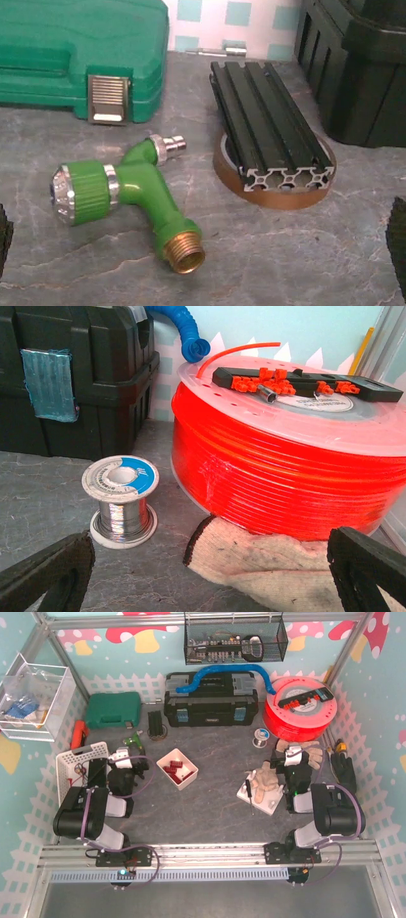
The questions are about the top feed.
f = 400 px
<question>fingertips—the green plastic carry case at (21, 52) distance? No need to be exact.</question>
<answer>roughly 307 millimetres</answer>
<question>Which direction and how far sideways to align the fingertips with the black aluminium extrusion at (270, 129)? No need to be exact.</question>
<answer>right 50 millimetres</answer>
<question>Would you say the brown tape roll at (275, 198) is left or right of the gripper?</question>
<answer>right</answer>
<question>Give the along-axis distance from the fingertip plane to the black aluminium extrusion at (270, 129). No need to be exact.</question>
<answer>roughly 187 millimetres</answer>
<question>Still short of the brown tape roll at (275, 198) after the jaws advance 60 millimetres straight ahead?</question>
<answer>yes</answer>
